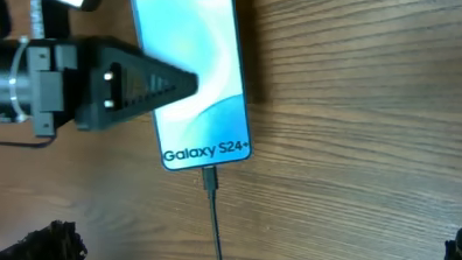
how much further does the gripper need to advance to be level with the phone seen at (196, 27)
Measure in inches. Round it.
9
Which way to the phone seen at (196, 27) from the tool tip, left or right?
left
